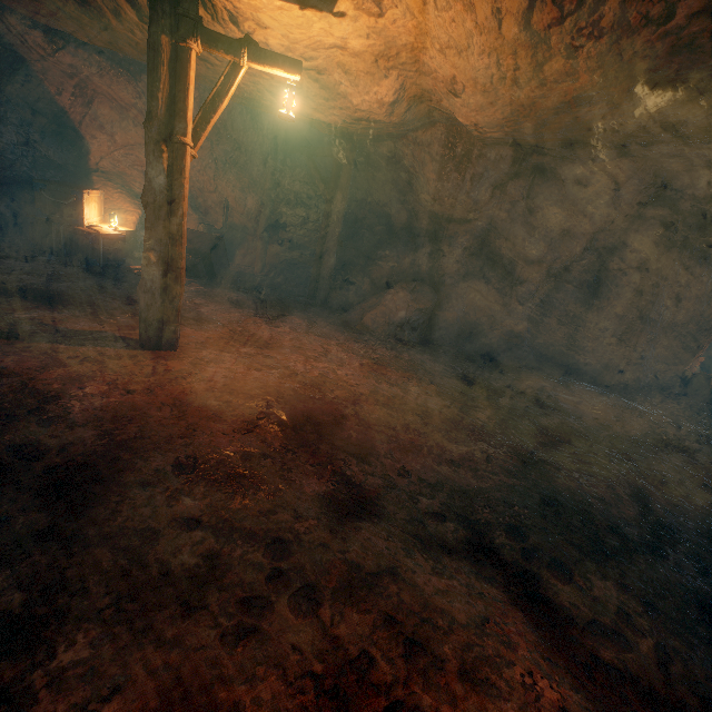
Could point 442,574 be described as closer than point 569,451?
Yes

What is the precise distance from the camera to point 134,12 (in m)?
5.34

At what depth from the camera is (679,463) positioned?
234 inches

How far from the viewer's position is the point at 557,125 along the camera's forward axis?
5.54 m

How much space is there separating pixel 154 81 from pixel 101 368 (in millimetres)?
3562

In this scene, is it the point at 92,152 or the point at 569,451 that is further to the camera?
the point at 92,152

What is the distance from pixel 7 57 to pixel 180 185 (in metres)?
8.98

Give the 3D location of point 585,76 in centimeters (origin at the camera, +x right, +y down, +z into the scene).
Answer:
(271, -331, 421)

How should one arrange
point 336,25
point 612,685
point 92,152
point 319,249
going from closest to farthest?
point 612,685 → point 336,25 → point 319,249 → point 92,152

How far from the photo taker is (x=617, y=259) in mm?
9172

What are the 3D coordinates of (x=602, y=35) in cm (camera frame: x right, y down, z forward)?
(254, -331, 367)

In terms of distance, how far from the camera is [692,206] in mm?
7906

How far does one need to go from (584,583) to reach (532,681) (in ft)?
3.86

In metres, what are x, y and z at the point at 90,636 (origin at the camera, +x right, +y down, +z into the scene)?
(-1.43, 1.51, 1.92)

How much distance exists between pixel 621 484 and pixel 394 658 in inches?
160

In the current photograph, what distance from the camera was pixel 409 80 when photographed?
6.03 metres

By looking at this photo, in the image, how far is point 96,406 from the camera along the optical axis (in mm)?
3859

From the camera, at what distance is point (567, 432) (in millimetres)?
5980

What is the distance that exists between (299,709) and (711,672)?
2988 mm

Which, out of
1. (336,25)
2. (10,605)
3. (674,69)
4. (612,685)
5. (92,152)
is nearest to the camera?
(10,605)

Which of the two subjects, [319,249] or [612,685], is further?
[319,249]

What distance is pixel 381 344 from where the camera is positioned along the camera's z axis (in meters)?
8.23

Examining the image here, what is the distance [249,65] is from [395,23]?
206 cm
